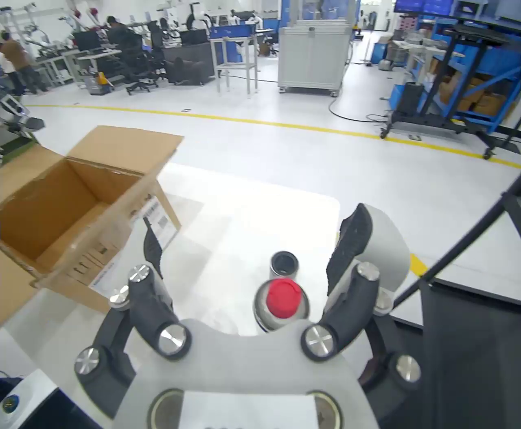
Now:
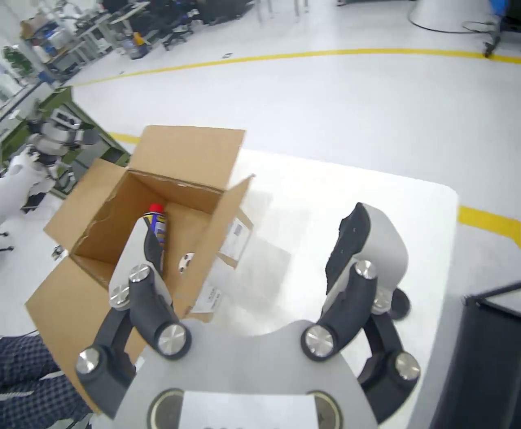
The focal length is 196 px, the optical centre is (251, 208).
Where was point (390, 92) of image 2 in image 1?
[314, 157]
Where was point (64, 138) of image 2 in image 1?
[8, 118]
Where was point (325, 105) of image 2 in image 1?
[265, 160]
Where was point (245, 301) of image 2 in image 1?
hidden
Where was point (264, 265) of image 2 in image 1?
[187, 257]
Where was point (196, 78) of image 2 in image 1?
[153, 122]
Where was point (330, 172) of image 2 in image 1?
[254, 187]
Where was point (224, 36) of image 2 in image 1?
[186, 95]
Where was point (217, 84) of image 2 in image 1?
[172, 130]
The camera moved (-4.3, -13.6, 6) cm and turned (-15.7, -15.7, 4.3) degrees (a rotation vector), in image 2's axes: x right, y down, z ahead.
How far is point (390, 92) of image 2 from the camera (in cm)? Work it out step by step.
Same point in image 1: (314, 157)
Lens distortion: too large to triangulate
Depth by eye ≈ 137.0 cm
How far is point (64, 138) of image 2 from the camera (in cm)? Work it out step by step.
Same point in image 1: (8, 118)
Lens distortion: too large to triangulate
Depth by eye ≈ 43.0 cm
